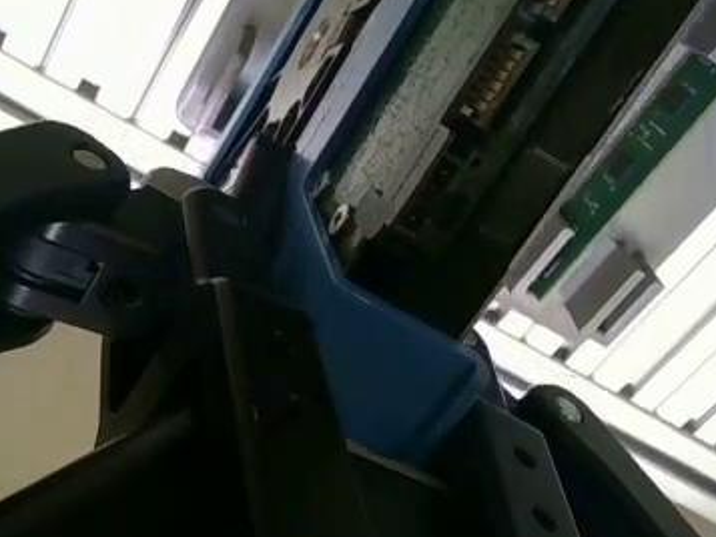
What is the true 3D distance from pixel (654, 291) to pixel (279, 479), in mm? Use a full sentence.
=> Pixel (279, 479) lies at a distance from pixel (654, 291) of about 278 mm.
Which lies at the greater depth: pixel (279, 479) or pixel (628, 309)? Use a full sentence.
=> For pixel (279, 479) versus pixel (628, 309), the deeper object is pixel (628, 309).
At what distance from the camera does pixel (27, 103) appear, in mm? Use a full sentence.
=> Pixel (27, 103) lies at roughly 309 mm from the camera.
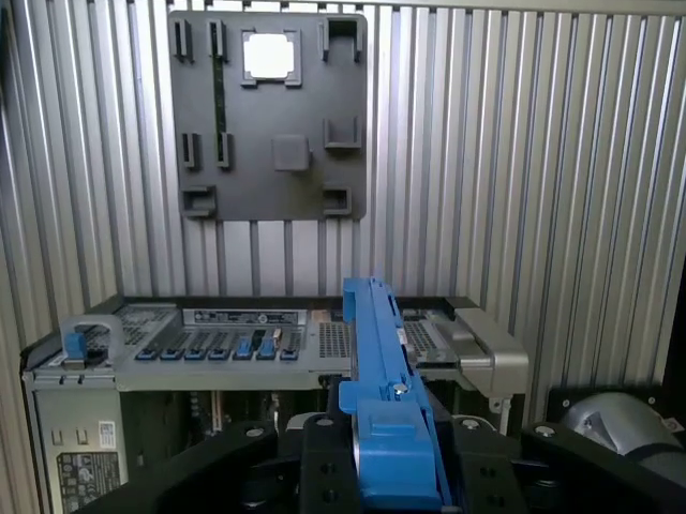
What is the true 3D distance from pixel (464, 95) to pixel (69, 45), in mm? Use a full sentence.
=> Pixel (69, 45) lies at a distance from pixel (464, 95) of about 428 mm.
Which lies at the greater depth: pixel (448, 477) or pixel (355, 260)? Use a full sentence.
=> For pixel (448, 477) versus pixel (355, 260), the deeper object is pixel (355, 260).
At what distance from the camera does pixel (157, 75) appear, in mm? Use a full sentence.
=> Pixel (157, 75) lies at roughly 449 mm from the camera.
